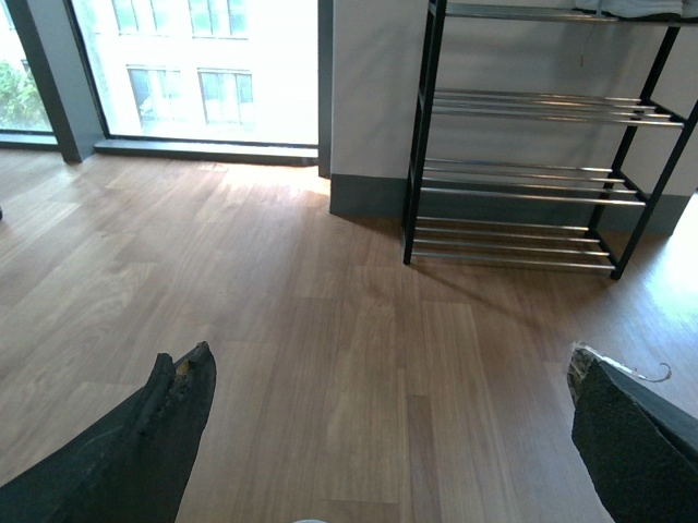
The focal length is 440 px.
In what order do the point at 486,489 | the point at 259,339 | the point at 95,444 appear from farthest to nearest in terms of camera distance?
the point at 259,339 > the point at 486,489 > the point at 95,444

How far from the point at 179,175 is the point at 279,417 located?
1063mm

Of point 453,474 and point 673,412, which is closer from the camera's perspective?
point 673,412

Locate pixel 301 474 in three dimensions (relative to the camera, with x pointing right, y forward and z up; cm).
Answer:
(-6.9, 63.9, -30.5)

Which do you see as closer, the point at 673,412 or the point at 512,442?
the point at 673,412

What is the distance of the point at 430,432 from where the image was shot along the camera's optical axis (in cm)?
68.6

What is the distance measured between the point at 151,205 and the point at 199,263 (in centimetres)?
38.2

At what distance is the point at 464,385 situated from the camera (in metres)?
0.756

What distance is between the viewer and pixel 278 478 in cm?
63.6

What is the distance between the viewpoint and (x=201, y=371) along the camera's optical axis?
0.091 m

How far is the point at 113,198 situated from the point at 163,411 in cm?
144.6

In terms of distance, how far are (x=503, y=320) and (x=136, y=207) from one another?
1061 mm

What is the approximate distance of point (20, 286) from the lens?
37.63 inches

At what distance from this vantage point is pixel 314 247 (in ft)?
3.659

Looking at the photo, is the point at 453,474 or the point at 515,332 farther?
the point at 515,332

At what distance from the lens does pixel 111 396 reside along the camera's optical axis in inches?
28.62

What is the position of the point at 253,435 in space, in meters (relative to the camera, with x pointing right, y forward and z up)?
(-0.150, 0.685, -0.265)

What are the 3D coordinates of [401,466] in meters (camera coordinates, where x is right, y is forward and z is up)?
(0.079, 0.644, -0.296)

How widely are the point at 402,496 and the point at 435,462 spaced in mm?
72

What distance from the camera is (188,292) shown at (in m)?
0.946

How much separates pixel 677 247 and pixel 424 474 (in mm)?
1004

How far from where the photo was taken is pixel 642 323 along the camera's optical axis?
2.935 feet

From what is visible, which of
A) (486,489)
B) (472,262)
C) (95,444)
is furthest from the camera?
(472,262)
